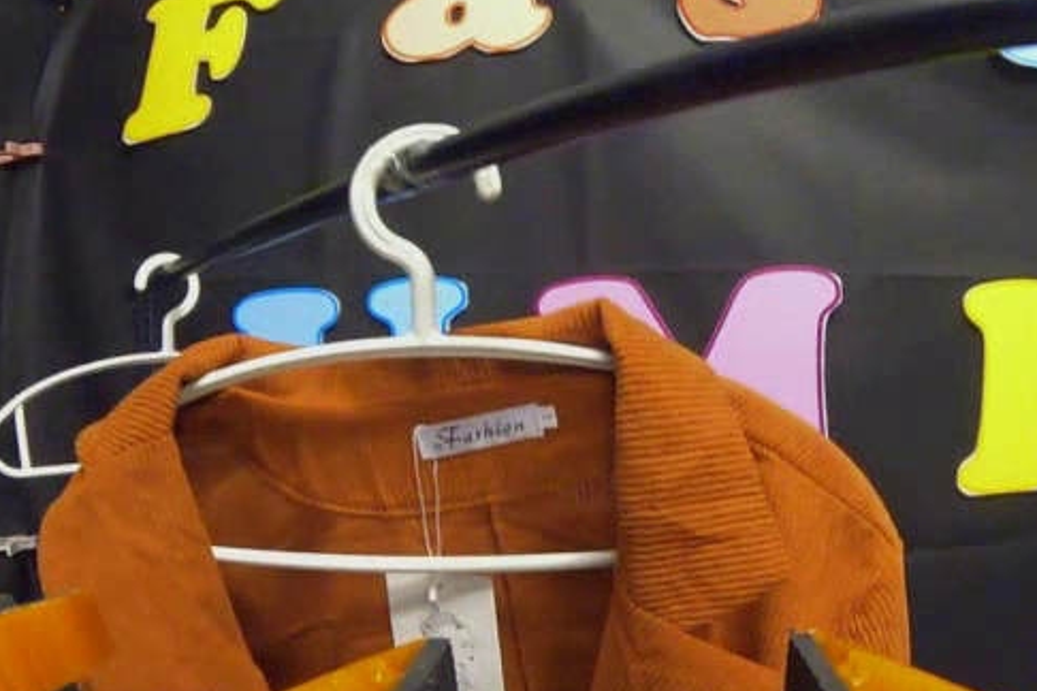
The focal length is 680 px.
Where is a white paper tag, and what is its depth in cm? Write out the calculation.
Position in the image: (519, 423)
Edge pixels: (415, 445), (555, 417)
Apparent span = sqrt((555 - 415)^2 + (445 - 417)^2) = 143 px
Actual span: about 5.9 cm
Depth = focal length * actual span / apparent span = 680 * 5.9 / 143 = 28.1 cm
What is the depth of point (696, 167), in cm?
78.5
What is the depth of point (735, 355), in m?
0.769
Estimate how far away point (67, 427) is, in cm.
79.1
